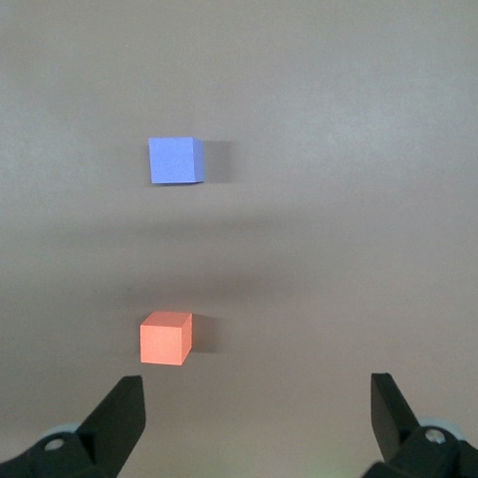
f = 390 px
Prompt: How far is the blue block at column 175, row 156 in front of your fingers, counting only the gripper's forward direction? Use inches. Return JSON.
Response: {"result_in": 14.5}

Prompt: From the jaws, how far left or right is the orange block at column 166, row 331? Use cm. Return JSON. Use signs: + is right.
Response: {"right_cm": -15.6}

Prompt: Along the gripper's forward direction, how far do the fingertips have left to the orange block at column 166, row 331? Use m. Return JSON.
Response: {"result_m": 0.389}

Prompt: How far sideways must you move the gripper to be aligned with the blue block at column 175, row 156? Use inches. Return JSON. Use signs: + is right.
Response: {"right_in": -5.1}

